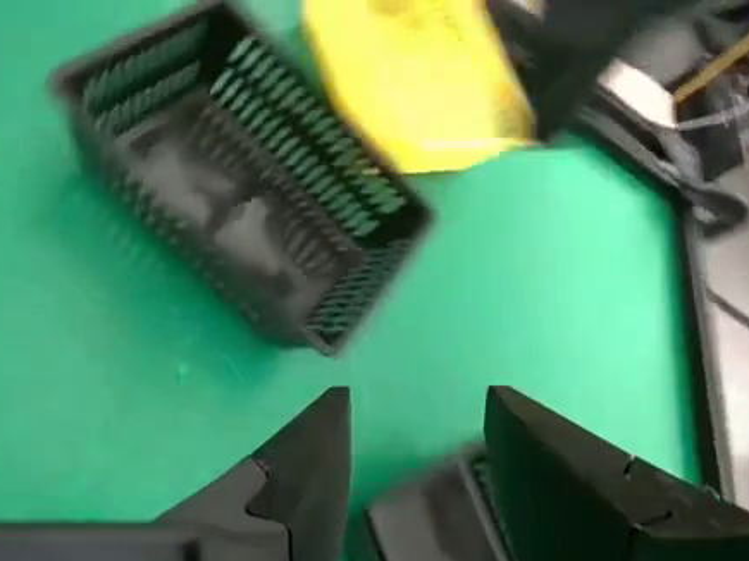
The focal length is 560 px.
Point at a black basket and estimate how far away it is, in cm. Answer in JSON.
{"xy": [233, 160], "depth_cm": 29.1}
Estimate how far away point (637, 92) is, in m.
0.570
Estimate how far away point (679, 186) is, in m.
0.549
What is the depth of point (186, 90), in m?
0.287
